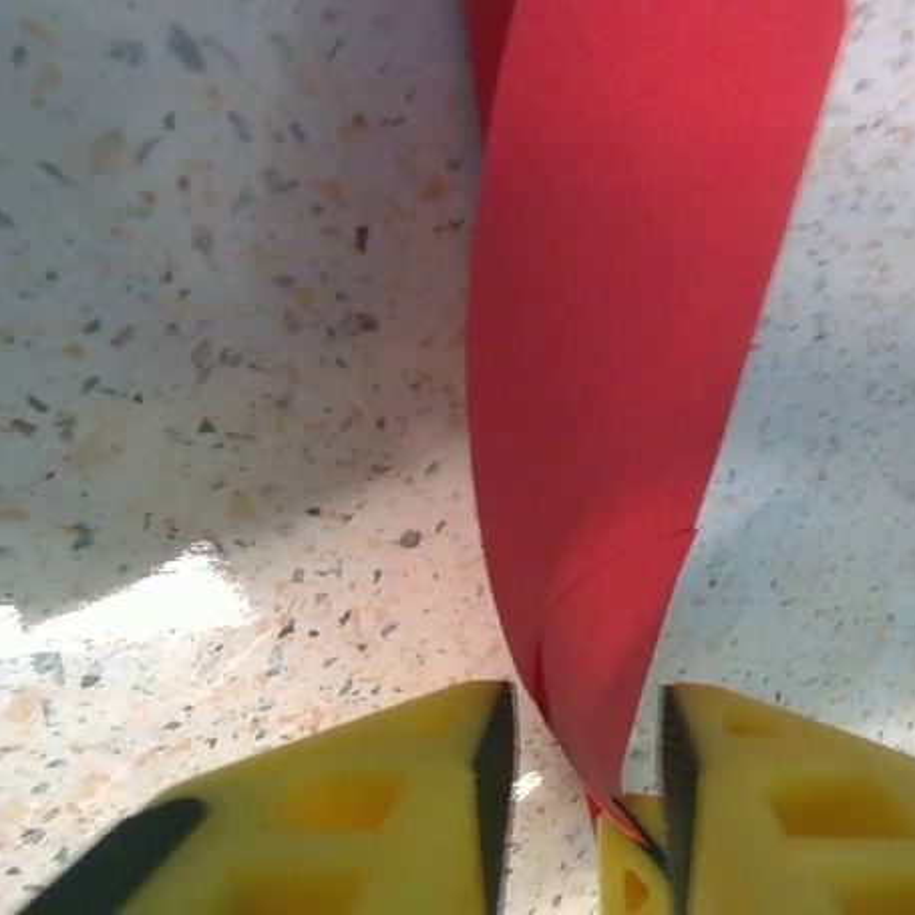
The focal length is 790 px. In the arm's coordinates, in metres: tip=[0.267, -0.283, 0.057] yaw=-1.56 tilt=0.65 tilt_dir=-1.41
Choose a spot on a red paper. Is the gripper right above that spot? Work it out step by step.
Red paper: pixel (650, 81)
Going straight down, the gripper lands at: (416, 553)
Offset right in the image ≈ 0.043 m
Offset up in the image ≈ 0.072 m
Image right, in the arm's axes = (cos(yaw), sin(yaw)) = (cos(-1.56), sin(-1.56)) = (0.011, -1.000)
Image up, in the arm's axes = (-sin(yaw), cos(yaw)) = (1.000, 0.011)
Move = offset right × image right + offset up × image up = 0.043 × (0.011, -1.000) + 0.072 × (1.000, 0.011) = (0.072, -0.042) m
Target = tip + move = (0.267, -0.283) + (0.072, -0.042) = (0.339, -0.325) m
Length of the move = √(0.072² + (-0.042)²) = 0.083 m
Lined up (within 0.02 m)? 0.083 ≥ 0.02, so no
